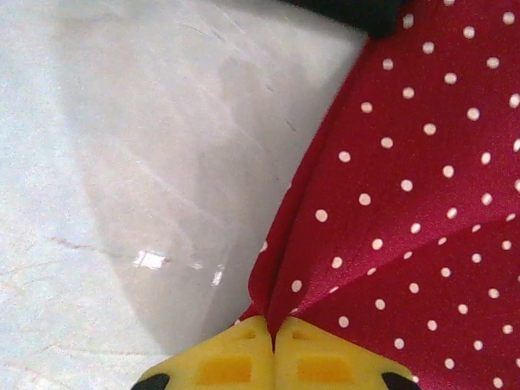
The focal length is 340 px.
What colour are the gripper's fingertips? Yellow, with orange-yellow insets
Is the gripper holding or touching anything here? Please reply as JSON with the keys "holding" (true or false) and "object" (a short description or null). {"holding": true, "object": "polka-dot fabric"}
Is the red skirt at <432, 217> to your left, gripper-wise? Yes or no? No.
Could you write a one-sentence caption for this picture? A robot gripper pinches the edge of a patterned cloth above a shiny, pale surface.
